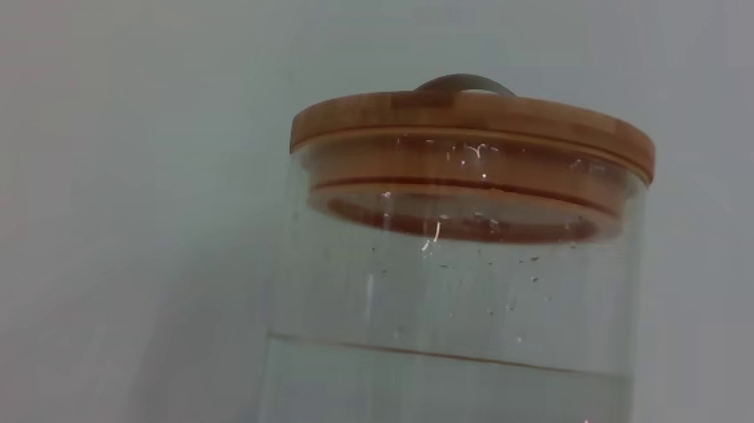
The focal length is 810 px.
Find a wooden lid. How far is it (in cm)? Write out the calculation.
Pixel: (394, 162)
Opposite edges: (292, 144), (652, 171)
Size in the image = √((652 - 292)² + (171 - 144)²) = 361 px
Real size ≈ 13.7 cm
Distance = focal length · real size / size in the image = 810 · 13.7 / 361 = 30.7 cm
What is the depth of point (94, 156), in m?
0.409
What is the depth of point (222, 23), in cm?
43.3
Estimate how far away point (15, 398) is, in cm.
39.0
